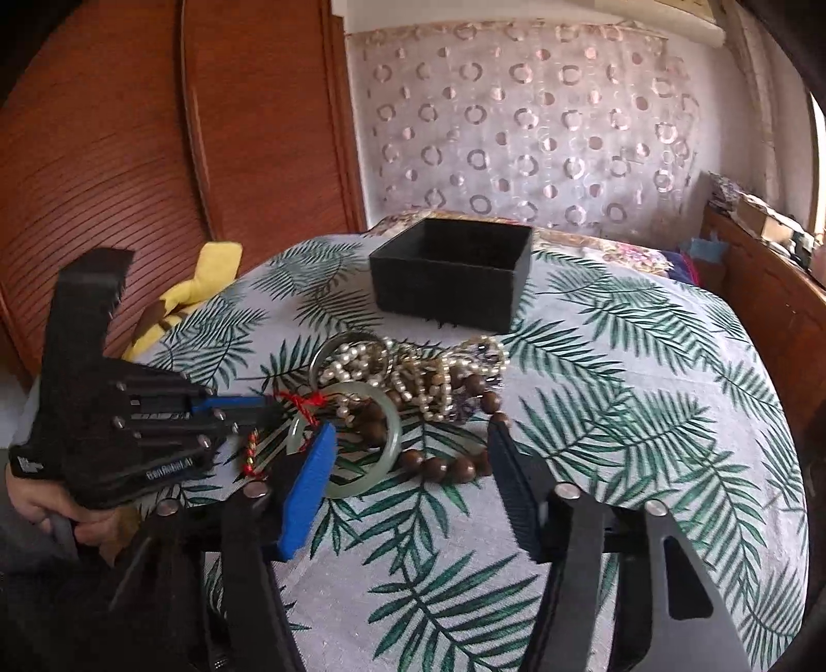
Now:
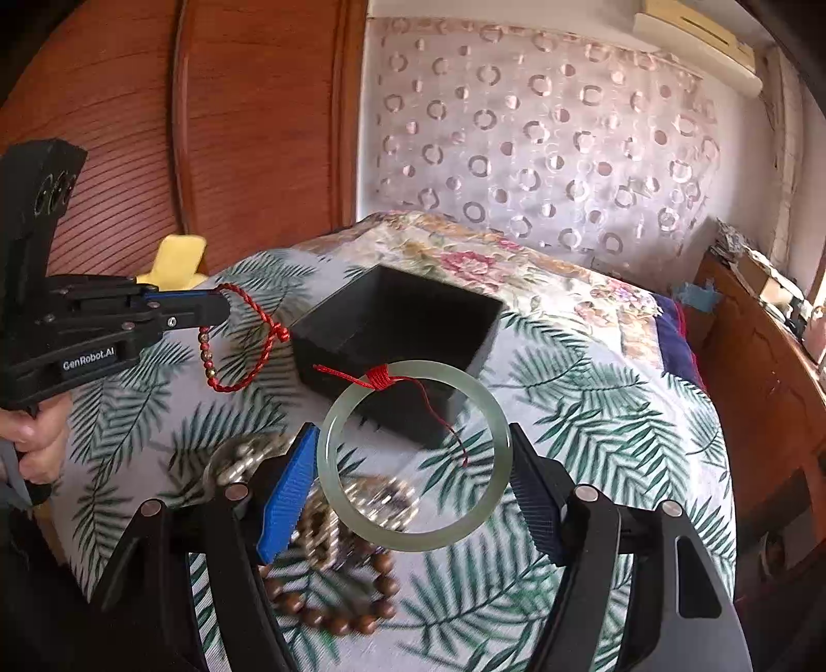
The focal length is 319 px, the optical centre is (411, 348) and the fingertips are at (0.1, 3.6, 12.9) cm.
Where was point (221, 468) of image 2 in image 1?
[324, 366]
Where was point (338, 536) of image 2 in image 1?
[450, 384]
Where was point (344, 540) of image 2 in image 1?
[455, 390]
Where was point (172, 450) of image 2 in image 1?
[263, 377]
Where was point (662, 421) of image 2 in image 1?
[683, 310]
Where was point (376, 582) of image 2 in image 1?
[489, 423]
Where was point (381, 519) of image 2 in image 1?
[483, 368]
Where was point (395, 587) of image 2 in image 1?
[508, 423]
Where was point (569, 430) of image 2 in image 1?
[607, 316]
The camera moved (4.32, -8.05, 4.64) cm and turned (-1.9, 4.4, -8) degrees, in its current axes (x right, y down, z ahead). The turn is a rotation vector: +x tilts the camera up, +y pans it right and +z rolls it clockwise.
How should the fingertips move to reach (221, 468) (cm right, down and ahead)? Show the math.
In image 1: (324, 366)
Lens distortion: too large to triangulate
Depth by eye: about 16.7 cm
Right of the camera: about -12.2 cm
Down from the camera: about 7.7 cm
Offset = (right, down, depth) - fingertips = (-12.2, 7.7, 16.7) - (0.1, 3.6, 12.9) = (-12.3, 4.1, 3.8) cm
If I closed now, would that point be between the fingertips? no
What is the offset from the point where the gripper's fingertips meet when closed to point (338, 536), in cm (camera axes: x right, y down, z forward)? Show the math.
In image 1: (450, 384)
Lens distortion: too large to triangulate
Depth by eye: about 13.9 cm
Right of the camera: about -3.7 cm
Down from the camera: about 9.6 cm
Offset = (right, down, depth) - fingertips = (-3.7, 9.6, 13.9) - (0.1, 3.6, 12.9) = (-3.8, 6.0, 1.0) cm
If I closed now, would that point be between the fingertips? no
